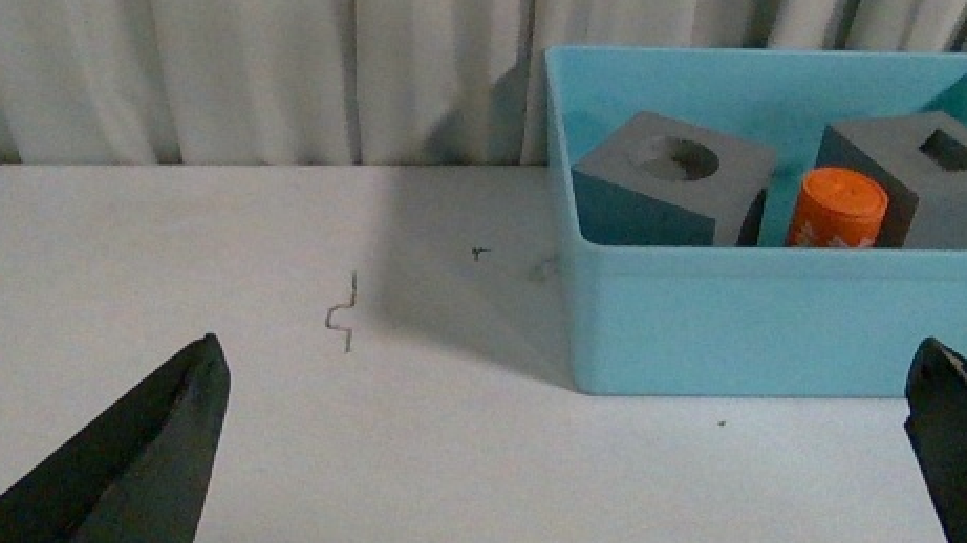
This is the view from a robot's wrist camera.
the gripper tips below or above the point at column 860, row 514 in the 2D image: above
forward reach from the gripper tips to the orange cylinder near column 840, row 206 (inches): 12
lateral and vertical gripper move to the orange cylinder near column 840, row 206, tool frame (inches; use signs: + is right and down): [+7, +7]
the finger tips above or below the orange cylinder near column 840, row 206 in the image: below
